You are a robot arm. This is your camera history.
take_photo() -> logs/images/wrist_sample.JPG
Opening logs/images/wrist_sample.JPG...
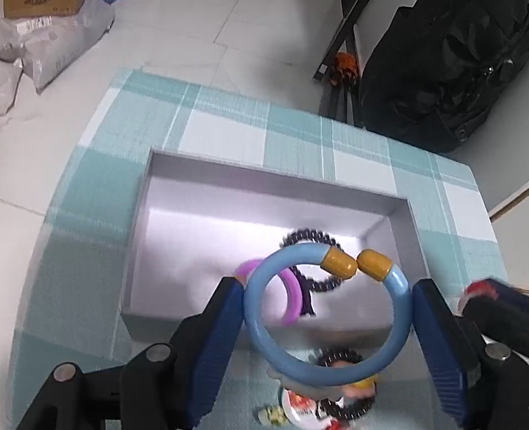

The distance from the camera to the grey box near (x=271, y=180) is 21.4 cm.
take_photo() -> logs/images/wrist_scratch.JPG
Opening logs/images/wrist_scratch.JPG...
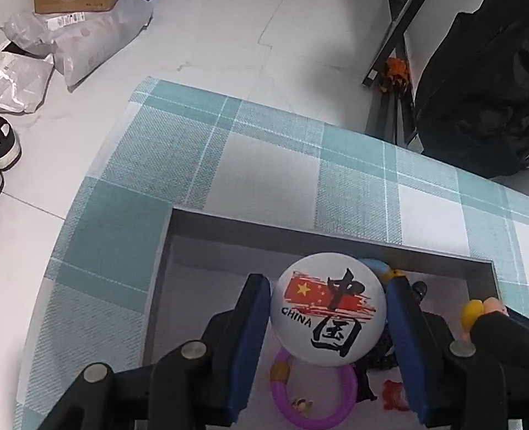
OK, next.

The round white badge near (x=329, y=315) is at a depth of 11.3 cm.
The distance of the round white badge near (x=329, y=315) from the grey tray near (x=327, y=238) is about 4.8 cm.
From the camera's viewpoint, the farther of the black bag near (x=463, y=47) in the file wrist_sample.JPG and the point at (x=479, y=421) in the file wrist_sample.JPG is the black bag near (x=463, y=47) in the file wrist_sample.JPG.
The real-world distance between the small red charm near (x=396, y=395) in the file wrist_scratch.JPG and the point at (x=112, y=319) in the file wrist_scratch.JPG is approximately 16.8 cm.
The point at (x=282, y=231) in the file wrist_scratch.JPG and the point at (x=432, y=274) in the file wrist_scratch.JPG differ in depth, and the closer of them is the point at (x=282, y=231) in the file wrist_scratch.JPG.
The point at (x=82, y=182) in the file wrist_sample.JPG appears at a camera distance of 22.6 cm.
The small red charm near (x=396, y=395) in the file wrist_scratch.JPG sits 17.2 cm from the camera.
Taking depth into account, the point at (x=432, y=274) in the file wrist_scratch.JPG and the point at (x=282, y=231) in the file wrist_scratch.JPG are 10.0 cm apart.
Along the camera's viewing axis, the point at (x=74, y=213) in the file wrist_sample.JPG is 21.4 cm out.
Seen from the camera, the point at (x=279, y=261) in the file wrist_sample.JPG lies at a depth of 12.2 cm.
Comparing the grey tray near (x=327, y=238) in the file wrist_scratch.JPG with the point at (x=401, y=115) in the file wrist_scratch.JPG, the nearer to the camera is the grey tray near (x=327, y=238) in the file wrist_scratch.JPG.
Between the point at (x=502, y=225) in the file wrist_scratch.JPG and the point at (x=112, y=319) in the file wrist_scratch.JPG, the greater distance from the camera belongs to the point at (x=502, y=225) in the file wrist_scratch.JPG.
